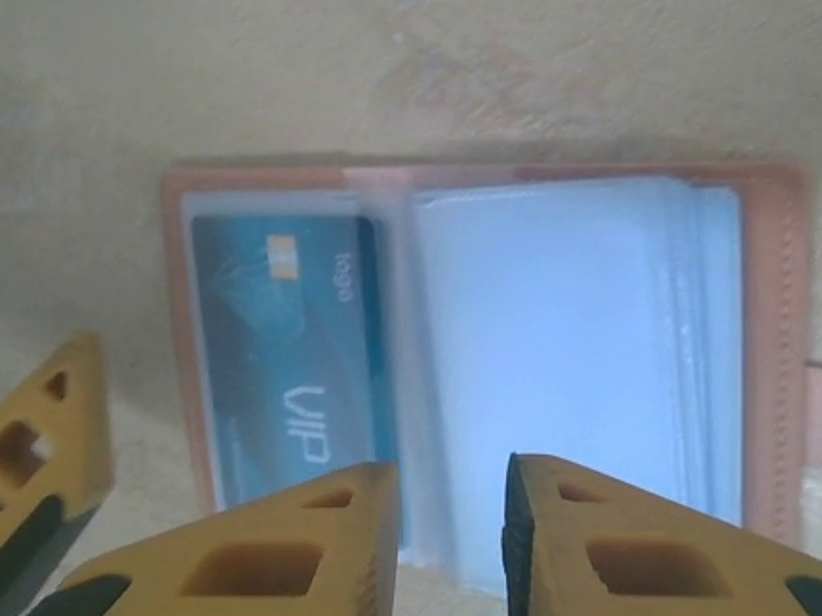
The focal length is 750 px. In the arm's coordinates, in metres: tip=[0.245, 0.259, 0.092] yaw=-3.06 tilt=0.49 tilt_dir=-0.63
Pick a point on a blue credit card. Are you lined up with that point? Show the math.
Blue credit card: pixel (297, 398)
Going straight down, the gripper lands at: (585, 334)
Offset right in the image ≈ -0.075 m
Offset up in the image ≈ -0.027 m
Image right, in the arm's axes = (cos(yaw), sin(yaw)) = (cos(-3.06), sin(-3.06)) = (-0.997, -0.082)
Image up, in the arm's axes = (-sin(yaw), cos(yaw)) = (0.082, -0.997)
Move = offset right × image right + offset up × image up = -0.075 × (-0.997, -0.082) + (-0.027) × (0.082, -0.997) = (0.073, 0.033) m
Target = tip + move = (0.245, 0.259) + (0.073, 0.033) = (0.318, 0.292) m
Distance to move = √(0.073² + 0.033²) = 0.080 m
Lined up (within 0.02 m)? 0.080 ≥ 0.02, so no
